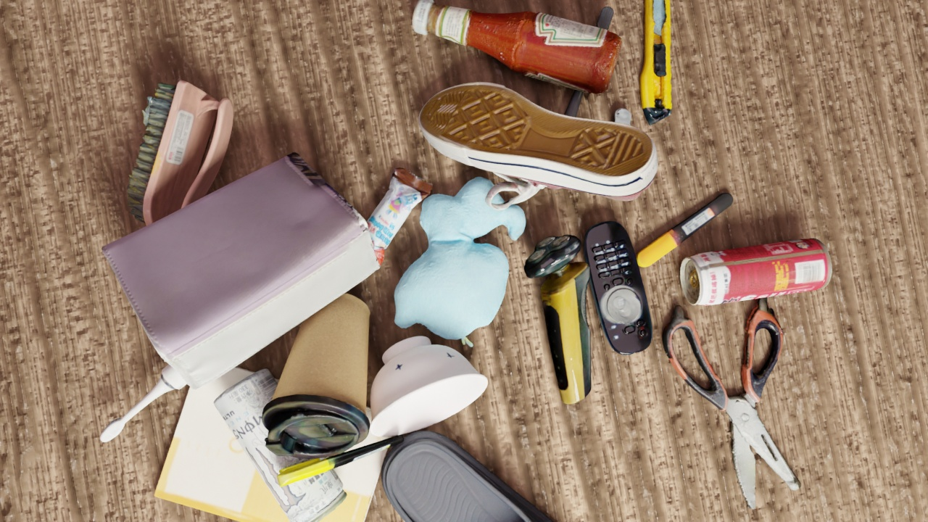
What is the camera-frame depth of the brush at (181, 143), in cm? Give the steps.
Opposite edges: (182, 80), (155, 221)
Physical span parallel to the image plane ≈ 13.9 cm
Apparent span = √((182 − 155)² + (221 − 80)²) = 144 px
Focal length ≈ 670 px
Distance from the camera = focal length × physical span / apparent span = 670 × 13.9 / 144 = 64.7 cm
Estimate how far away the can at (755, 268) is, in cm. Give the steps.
Opposite edges: (679, 282), (831, 261)
Physical span parallel to the image plane ≈ 15.4 cm
Apparent span = √((831 − 679)² + (282 − 261)²) = 153 px
Distance from the camera = focal length × physical span / apparent span = 670 × 15.4 / 153 = 67.4 cm
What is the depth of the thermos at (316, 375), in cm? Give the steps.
Opposite edges: (333, 300), (333, 455)
Physical span parallel to the image plane ≈ 14.1 cm
Apparent span = 455 − 300 = 155 px
Distance from the camera = focal length × physical span / apparent span = 670 × 14.1 / 155 = 60.9 cm
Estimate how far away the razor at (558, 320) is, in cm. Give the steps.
Opposite edges: (544, 238), (588, 394)
Physical span parallel to the image plane ≈ 16.1 cm
Apparent span = √((588 − 544)² + (394 − 238)²) = 162 px
Distance from the camera = focal length × physical span / apparent span = 670 × 16.1 / 162 = 66.6 cm
